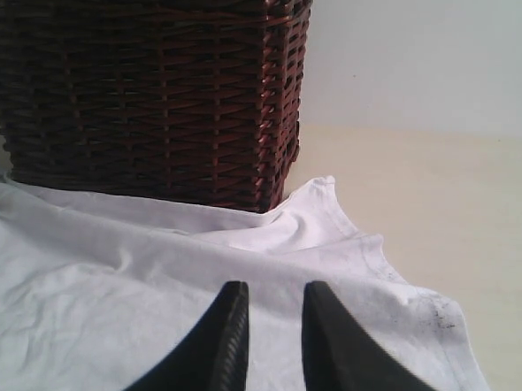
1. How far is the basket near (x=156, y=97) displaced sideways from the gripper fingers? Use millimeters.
Left: 95 mm
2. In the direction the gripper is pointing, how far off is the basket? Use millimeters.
261 mm
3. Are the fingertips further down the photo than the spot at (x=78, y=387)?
No
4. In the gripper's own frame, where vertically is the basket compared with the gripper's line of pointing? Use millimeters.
Up: 21 mm
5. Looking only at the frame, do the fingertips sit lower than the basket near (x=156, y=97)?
Yes
